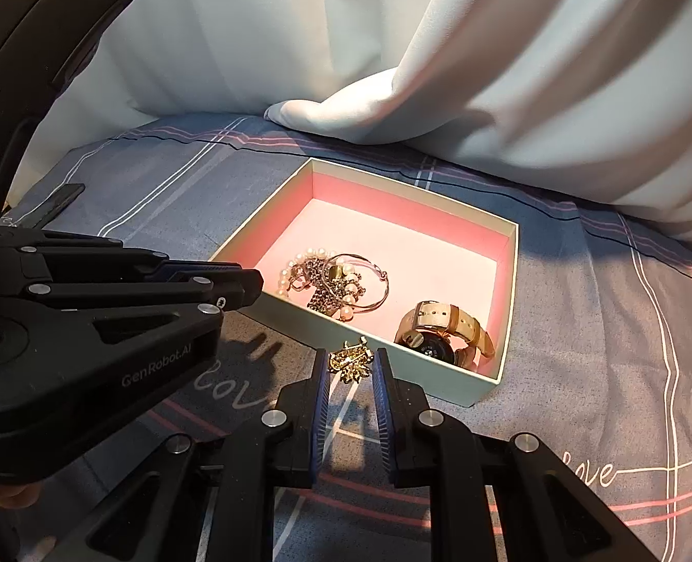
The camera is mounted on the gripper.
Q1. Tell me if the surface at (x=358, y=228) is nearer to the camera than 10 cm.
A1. Nope

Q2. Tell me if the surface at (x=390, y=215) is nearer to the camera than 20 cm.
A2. Nope

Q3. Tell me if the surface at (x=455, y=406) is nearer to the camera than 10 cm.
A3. Nope

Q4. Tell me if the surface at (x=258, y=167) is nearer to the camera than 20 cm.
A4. Nope

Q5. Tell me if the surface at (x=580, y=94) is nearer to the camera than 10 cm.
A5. Nope

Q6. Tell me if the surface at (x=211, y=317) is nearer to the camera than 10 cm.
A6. Yep

